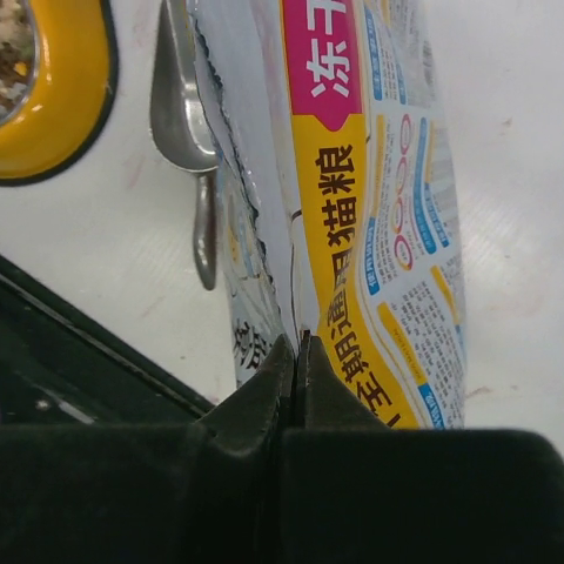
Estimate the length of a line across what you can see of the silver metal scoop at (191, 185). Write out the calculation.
Physical size ≈ 21.2 cm
Edges: (159, 25), (212, 287)
Size in the image = sqrt((212 - 159)^2 + (287 - 25)^2) = 267 px
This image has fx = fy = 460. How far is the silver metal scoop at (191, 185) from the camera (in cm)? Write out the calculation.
Depth = focal length * physical size / size in the image = 460 * 21.2 / 267 = 36.5 cm
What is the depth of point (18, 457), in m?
0.033
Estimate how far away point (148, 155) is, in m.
0.408
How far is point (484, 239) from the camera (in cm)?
40.2
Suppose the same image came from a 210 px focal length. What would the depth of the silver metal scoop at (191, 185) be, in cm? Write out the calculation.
Depth = focal length * physical size / size in the image = 210 * 21.2 / 267 = 16.7 cm
